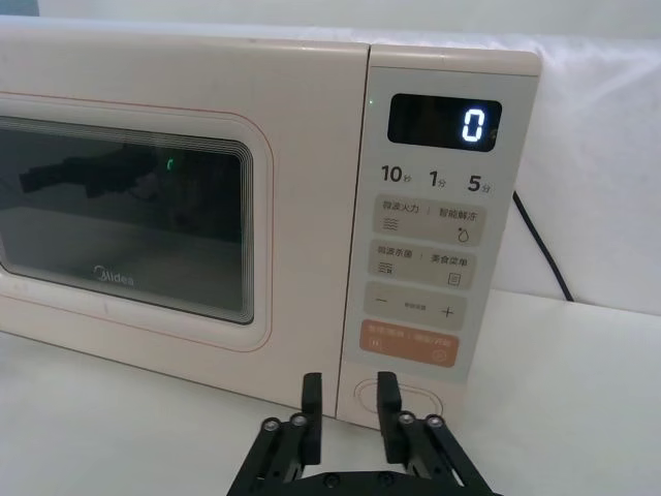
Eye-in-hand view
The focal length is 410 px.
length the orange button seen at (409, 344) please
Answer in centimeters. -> 5.9 cm
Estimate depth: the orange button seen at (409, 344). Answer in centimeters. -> 24.9 cm
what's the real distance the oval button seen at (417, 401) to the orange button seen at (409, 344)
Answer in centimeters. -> 4.3 cm
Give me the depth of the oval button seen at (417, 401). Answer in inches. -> 10.3 in
